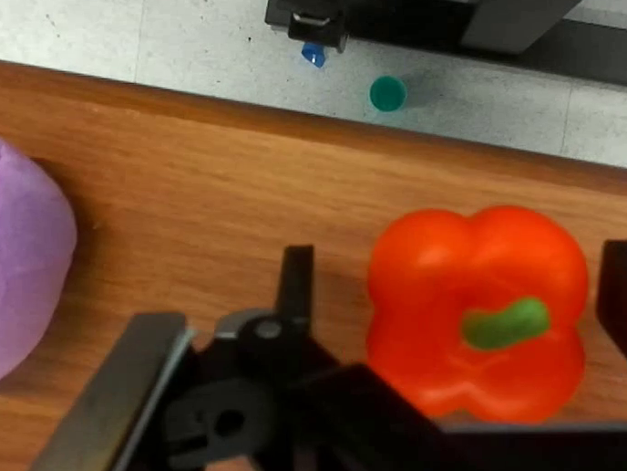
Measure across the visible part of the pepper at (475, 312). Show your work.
Physical size ~ 4.8 cm
Edge pixels: (373, 310), (580, 315)
Size in pixels = sqrt((580 - 373)**2 + (315 - 310)**2) = 207 px
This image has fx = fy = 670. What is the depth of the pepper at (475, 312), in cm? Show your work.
Depth = focal length * physical size / size in pixels = 670 * 4.8 / 207 = 15.5 cm
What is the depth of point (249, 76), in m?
0.939
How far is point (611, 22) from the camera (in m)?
0.876
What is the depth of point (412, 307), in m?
0.155
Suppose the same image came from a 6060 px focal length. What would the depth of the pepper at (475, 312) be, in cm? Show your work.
Depth = focal length * physical size / size in pixels = 6060 * 4.8 / 207 = 140.5 cm
